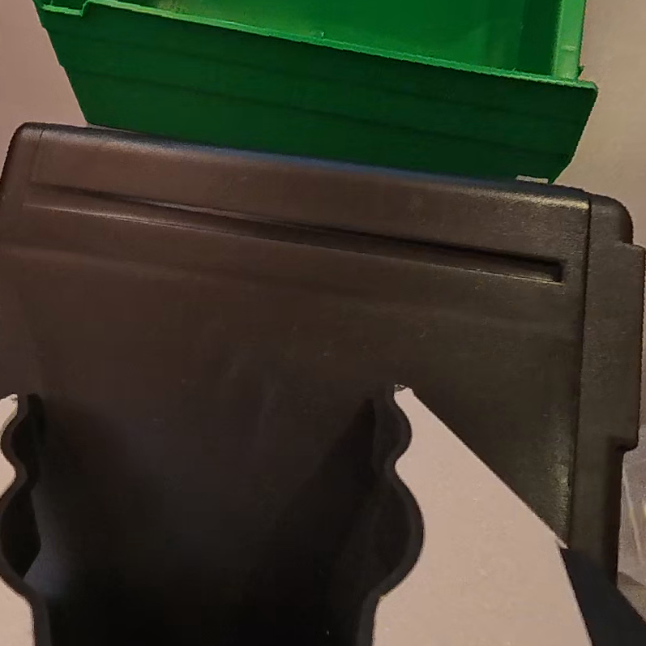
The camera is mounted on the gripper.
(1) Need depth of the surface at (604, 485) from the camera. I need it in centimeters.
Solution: 15.6 centimeters
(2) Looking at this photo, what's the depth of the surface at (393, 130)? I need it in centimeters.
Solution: 40.0 centimeters
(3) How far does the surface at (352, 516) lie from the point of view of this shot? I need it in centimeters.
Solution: 14.2 centimeters
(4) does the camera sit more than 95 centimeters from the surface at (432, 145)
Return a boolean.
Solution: false
